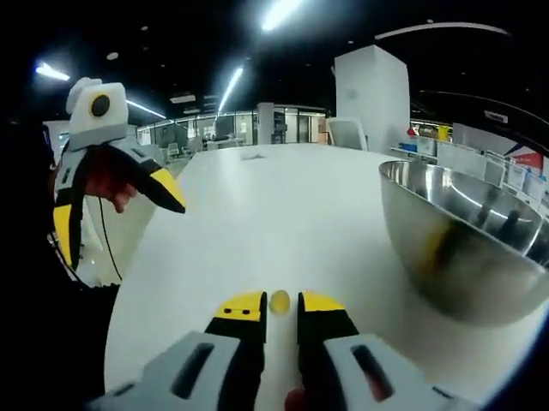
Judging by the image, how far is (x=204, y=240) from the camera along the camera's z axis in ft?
0.632

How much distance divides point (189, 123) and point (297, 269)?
703.2cm

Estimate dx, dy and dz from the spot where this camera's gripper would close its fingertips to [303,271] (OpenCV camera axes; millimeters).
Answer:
(6, 1, 20)

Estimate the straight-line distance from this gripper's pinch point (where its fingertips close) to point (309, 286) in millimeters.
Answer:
12

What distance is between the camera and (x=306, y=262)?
0.159 meters

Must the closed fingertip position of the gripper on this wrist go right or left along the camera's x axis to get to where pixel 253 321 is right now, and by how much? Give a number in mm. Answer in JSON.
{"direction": "left", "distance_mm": 25}

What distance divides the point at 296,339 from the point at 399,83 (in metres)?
3.753

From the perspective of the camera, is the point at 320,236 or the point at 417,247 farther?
the point at 320,236

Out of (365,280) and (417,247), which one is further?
(365,280)

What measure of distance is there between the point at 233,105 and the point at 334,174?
6.606 m

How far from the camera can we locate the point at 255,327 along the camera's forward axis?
0.067m

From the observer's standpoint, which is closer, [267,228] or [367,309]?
[367,309]

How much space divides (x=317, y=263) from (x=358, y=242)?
58 mm

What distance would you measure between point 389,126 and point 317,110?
4041 mm

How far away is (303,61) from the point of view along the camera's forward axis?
311.5cm

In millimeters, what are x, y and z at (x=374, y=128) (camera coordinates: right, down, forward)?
(1459, -1240, 2443)

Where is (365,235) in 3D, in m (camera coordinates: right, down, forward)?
(0.096, 0.035, 0.194)

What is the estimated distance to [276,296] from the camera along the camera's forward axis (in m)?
0.119

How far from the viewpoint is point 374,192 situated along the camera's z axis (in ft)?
1.109

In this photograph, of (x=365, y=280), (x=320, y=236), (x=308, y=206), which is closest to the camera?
(x=365, y=280)

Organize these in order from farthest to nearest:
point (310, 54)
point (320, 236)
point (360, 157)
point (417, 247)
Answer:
point (310, 54)
point (360, 157)
point (320, 236)
point (417, 247)

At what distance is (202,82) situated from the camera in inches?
152.19

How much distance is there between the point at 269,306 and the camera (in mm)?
113

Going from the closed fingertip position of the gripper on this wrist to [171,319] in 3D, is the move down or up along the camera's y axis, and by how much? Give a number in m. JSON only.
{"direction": "down", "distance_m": 0.026}

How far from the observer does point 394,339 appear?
76mm

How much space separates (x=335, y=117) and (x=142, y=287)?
155.6 centimetres

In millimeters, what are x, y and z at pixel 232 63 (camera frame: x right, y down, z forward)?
(-1176, -3294, 3094)
